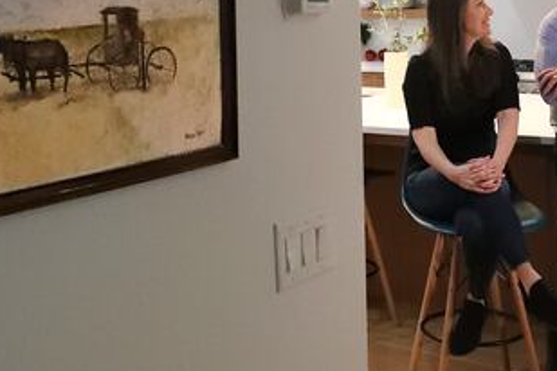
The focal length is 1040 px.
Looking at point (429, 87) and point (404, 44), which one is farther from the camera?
point (404, 44)

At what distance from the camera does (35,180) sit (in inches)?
48.5

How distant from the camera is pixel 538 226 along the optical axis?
3311 millimetres

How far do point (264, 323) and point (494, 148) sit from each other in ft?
5.91

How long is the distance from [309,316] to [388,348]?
2.27m

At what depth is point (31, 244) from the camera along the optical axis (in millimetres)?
1257

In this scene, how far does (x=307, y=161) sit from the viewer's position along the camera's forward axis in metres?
1.70

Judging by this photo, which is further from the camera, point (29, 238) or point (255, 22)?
point (255, 22)

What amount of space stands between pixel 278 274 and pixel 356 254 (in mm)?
236

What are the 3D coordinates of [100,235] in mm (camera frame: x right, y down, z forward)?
(-230, 63, 1350)

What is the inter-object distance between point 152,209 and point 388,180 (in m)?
2.94

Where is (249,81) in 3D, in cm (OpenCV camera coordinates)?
(-4, -16, 155)

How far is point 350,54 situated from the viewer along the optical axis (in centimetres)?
177

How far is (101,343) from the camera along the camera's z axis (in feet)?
4.52

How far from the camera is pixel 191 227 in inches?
58.8

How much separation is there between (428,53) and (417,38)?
103 cm

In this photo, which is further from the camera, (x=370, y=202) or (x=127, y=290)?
(x=370, y=202)

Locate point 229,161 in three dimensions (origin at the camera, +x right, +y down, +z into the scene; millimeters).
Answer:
(-71, -36, 1533)

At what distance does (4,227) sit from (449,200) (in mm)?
2197

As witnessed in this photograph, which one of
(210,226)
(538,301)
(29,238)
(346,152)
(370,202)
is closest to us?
(29,238)

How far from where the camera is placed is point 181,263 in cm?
148

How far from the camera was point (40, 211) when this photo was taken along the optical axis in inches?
49.7

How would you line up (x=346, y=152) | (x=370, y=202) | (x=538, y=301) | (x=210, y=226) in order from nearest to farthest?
1. (x=210, y=226)
2. (x=346, y=152)
3. (x=538, y=301)
4. (x=370, y=202)
